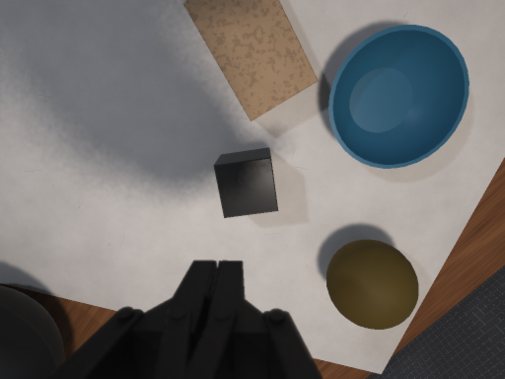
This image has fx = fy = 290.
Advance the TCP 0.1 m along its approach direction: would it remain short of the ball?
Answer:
No
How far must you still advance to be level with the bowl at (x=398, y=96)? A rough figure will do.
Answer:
Roughly 0.14 m
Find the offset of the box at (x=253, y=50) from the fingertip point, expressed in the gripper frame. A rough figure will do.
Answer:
0.01 m right; 0.10 m up; 0.12 m forward
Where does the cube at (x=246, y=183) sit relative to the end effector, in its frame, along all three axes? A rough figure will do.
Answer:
0.01 m right; 0.01 m up; 0.10 m forward
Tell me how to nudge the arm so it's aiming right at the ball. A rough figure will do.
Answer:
0.10 m right; 0.06 m down
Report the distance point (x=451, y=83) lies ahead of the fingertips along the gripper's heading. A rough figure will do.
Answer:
Roughly 0.12 m
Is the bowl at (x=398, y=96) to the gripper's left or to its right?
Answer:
Right
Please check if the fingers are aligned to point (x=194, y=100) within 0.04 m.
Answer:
No
